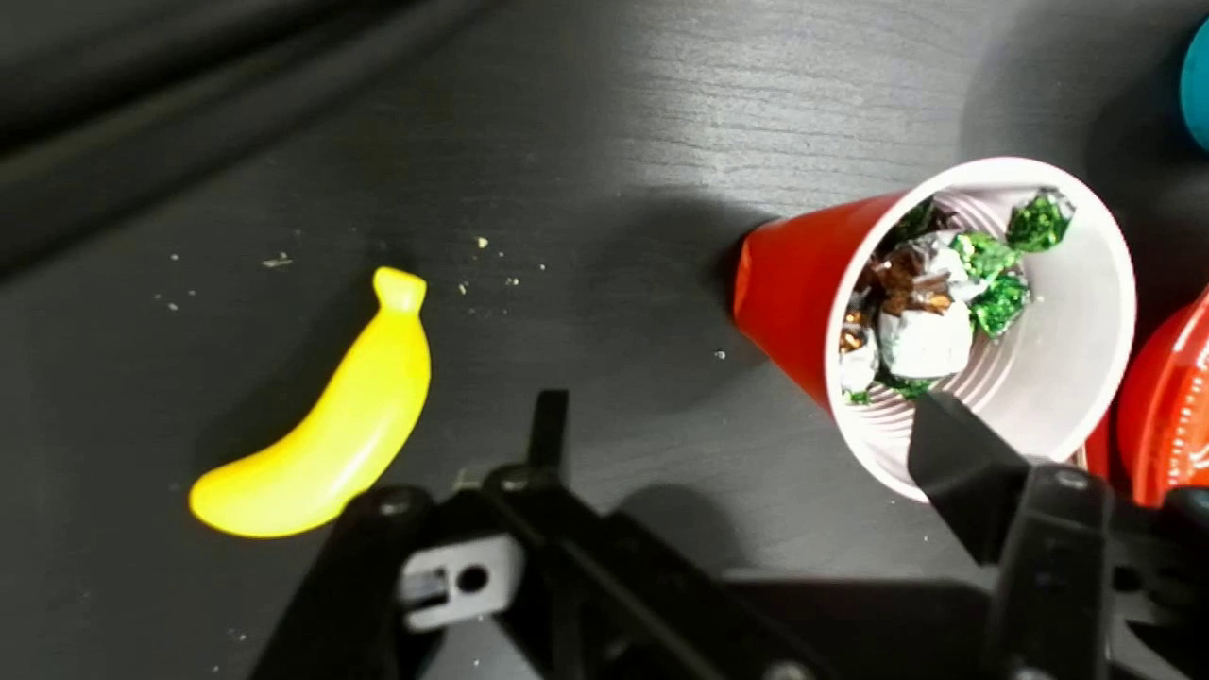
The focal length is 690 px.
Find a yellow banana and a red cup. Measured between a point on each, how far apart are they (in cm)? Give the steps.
Yellow banana: at (330, 425), depth ~ 21.0 cm
Red cup: at (804, 294), depth ~ 16.1 cm
Gap in the image plane ~ 13.5 cm
Depth gap = 21.0 - 16.1 = 4.9 cm
Straight-line distance = sqrt(gap in the image plane**2 + depth gap**2) = sqrt(13.5**2 + 4.9**2) = 14.4 cm
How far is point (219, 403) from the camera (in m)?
0.224
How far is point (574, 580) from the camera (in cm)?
9.2
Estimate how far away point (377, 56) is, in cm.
21.2
